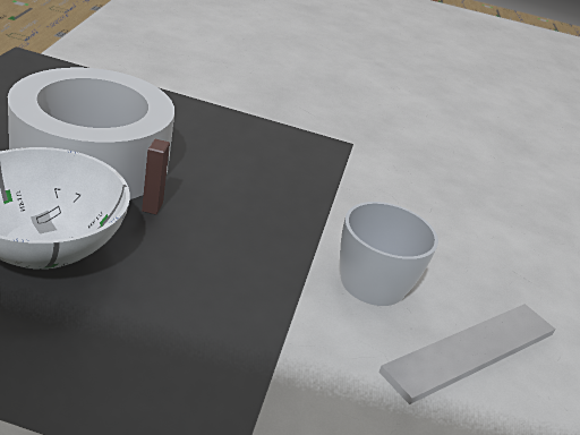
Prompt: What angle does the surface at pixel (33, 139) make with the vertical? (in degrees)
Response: approximately 0 degrees

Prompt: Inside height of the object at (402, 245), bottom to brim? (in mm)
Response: approximately 43 mm

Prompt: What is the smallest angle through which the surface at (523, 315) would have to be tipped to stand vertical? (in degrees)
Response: approximately 90 degrees

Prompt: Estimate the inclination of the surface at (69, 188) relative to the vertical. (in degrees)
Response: approximately 36 degrees

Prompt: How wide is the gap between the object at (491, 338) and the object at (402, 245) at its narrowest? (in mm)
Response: approximately 38 mm

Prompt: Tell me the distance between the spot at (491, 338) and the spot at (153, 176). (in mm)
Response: approximately 240 mm

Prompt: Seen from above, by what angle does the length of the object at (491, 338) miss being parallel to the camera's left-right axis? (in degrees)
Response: approximately 35 degrees

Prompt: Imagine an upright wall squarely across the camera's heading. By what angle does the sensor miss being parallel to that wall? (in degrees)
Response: approximately 34 degrees

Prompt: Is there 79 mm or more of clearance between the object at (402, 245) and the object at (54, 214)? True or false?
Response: true

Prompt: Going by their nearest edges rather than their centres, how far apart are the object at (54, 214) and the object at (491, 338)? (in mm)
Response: approximately 170 mm

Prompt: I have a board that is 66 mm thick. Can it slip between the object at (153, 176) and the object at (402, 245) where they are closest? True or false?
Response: true

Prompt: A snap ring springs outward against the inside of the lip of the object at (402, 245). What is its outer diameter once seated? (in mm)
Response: approximately 56 mm

